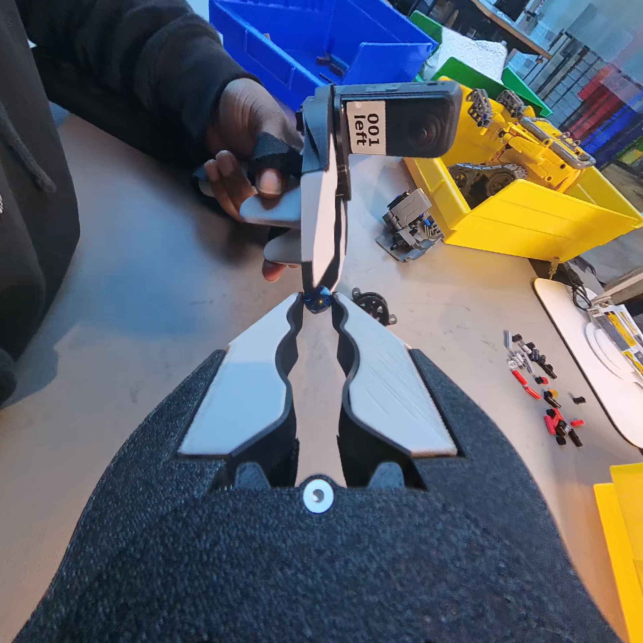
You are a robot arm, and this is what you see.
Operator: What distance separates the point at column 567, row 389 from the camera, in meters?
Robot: 0.298 meters
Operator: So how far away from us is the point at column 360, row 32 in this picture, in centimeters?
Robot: 48.6 centimeters
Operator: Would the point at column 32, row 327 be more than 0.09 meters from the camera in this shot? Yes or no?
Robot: Yes
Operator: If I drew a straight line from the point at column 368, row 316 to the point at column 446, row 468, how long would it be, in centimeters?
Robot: 6.4 centimeters
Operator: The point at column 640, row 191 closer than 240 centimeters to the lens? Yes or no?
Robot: No
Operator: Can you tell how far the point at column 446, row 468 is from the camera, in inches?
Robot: 2.4 inches
